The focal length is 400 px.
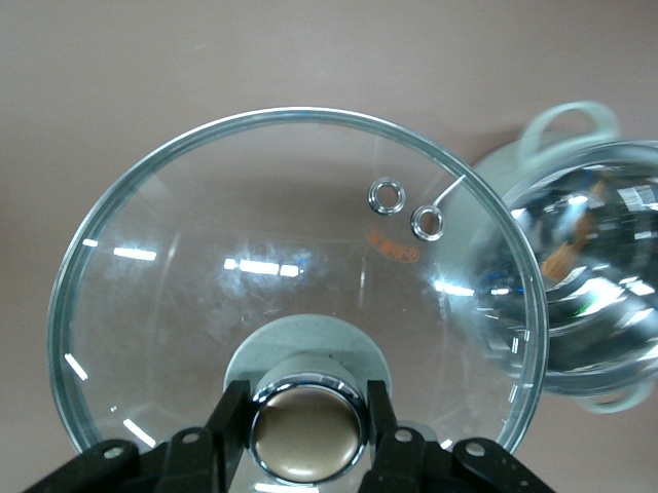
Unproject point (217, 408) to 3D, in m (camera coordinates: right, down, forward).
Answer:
(-0.039, 0.054, 0.136)

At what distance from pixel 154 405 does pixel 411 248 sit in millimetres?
160

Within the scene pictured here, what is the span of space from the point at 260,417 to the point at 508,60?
0.419m

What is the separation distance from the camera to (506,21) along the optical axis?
15.33 inches

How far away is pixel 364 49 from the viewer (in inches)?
15.60

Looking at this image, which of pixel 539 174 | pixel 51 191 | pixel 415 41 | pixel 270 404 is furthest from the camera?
pixel 51 191

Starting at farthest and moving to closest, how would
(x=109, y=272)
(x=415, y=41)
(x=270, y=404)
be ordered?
(x=415, y=41), (x=109, y=272), (x=270, y=404)

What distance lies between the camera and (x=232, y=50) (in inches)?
15.59

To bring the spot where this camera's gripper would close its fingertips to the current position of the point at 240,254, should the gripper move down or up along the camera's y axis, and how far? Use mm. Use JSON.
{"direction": "up", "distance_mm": 61}

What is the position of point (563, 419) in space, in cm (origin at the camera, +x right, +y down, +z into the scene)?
(31.3, 22.8, 53.3)

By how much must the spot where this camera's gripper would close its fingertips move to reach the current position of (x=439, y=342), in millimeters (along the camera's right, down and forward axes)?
(70, -11, 56)

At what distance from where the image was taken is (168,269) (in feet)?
0.675

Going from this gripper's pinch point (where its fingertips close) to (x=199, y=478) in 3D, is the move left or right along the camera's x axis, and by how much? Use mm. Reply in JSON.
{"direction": "left", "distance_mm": 20}

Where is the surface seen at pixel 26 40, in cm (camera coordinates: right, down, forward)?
(-30.3, -20.9, 39.3)

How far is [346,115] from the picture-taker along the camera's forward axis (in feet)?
0.593

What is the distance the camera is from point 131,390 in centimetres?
20.4

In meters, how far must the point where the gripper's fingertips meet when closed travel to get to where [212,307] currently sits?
0.077

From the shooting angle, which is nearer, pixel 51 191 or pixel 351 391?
pixel 351 391

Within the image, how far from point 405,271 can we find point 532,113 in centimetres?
30.7

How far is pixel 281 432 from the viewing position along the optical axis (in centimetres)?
13.4

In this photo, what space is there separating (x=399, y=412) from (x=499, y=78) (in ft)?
1.155

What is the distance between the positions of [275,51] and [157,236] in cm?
27.6

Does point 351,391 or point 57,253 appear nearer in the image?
point 351,391

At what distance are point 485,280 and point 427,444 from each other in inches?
4.62

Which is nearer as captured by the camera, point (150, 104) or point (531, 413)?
point (531, 413)

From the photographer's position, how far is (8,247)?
46.3 cm

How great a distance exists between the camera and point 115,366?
20.0cm
